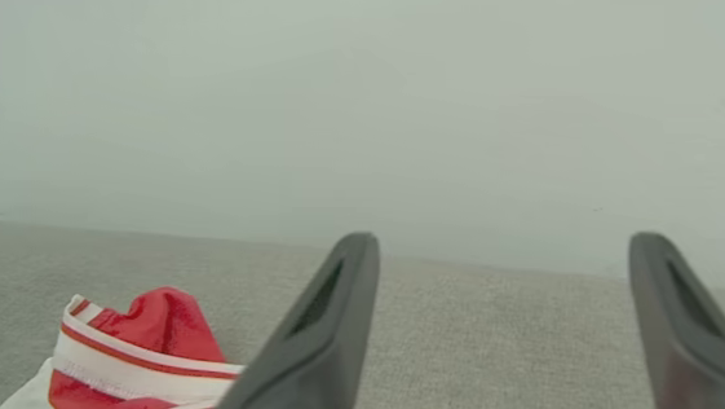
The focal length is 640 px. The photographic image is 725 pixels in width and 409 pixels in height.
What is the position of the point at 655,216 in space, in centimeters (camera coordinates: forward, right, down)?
(58.1, 28.8, 1.1)

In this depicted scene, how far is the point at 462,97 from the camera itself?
23.98 inches

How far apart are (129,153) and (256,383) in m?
0.736

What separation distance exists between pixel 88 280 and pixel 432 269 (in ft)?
0.769

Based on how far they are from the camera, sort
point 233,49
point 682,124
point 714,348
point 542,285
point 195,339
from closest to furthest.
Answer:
point 714,348 < point 195,339 < point 542,285 < point 682,124 < point 233,49

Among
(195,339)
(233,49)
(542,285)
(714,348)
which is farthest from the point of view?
(233,49)

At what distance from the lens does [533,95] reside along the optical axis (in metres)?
0.583

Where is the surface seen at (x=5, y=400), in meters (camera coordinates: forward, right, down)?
(0.348, -0.175, 0.098)

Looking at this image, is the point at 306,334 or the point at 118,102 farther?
the point at 118,102

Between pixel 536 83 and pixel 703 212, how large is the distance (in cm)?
20.8

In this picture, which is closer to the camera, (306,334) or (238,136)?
(306,334)

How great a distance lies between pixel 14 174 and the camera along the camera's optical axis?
848 millimetres

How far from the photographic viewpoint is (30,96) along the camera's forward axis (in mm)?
792

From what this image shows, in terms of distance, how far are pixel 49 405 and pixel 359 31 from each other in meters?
0.430

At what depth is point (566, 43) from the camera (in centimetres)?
55.5

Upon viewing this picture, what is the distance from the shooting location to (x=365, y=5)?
24.08 inches

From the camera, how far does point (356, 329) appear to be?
9.4 centimetres

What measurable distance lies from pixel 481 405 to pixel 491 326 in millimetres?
74

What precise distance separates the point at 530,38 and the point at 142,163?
1.507 ft

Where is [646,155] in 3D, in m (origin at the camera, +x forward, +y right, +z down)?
(0.565, 0.270, -0.048)

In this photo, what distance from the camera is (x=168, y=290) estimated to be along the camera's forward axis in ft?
1.179

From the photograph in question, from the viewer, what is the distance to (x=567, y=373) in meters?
0.327

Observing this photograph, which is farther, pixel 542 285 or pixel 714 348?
pixel 542 285
